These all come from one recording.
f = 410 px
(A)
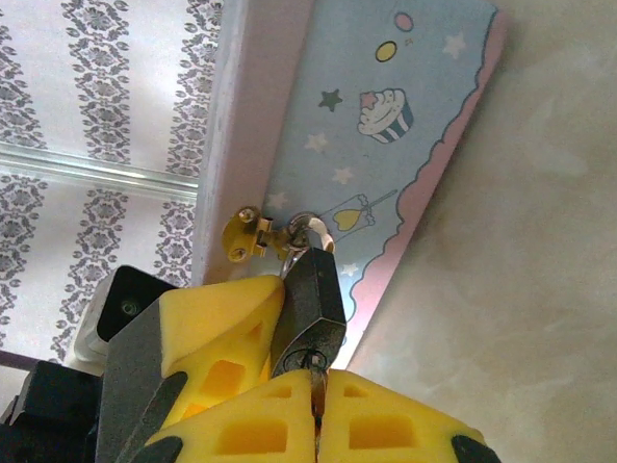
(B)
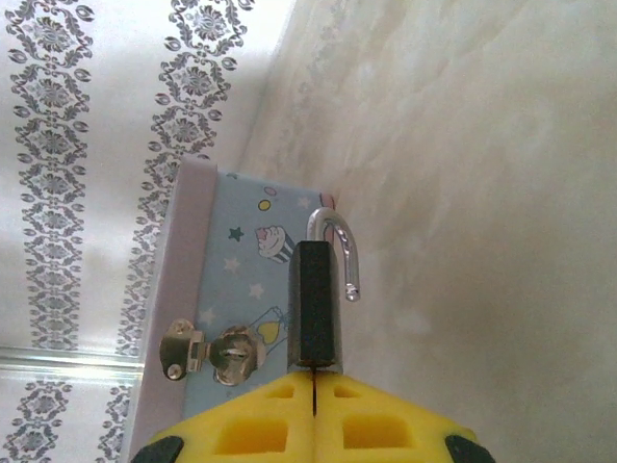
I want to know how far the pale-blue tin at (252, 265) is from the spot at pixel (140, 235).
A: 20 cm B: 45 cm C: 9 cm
B
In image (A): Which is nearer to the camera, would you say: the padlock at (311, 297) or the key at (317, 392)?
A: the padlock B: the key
B
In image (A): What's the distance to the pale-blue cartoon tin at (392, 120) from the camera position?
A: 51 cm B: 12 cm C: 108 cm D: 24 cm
B
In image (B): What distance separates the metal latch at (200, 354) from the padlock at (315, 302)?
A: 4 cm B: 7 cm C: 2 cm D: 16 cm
B
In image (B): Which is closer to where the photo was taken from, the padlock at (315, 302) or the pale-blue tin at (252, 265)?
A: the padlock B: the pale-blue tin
A
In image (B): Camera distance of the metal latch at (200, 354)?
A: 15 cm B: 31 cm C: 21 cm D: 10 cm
A
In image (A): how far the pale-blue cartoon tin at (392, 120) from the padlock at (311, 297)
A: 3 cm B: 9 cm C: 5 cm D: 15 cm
C
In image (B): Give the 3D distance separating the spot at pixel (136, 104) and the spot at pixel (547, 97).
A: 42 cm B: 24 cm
A
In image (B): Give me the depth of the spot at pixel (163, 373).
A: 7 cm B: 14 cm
B
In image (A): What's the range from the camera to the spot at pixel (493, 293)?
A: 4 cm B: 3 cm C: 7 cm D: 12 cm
D
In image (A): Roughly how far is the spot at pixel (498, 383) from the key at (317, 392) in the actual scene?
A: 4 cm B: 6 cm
B
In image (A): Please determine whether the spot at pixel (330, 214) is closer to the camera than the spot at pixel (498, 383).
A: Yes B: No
B
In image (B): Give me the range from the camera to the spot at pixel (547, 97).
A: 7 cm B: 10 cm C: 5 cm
B
